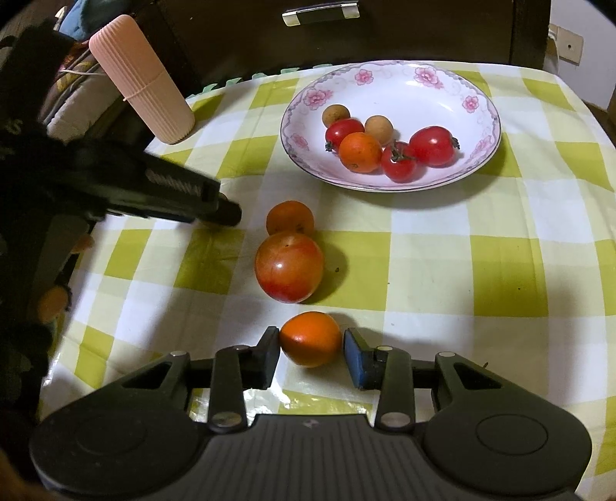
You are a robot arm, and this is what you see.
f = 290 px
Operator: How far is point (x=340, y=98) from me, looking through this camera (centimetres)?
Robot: 24.9 centimetres
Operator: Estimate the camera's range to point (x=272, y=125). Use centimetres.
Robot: 27.7 centimetres
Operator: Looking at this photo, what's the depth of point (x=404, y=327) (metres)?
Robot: 0.164 metres
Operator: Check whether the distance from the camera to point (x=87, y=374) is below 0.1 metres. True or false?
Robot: false
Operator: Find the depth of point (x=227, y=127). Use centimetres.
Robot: 29.9 centimetres
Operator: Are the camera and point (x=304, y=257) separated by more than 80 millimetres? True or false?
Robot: true
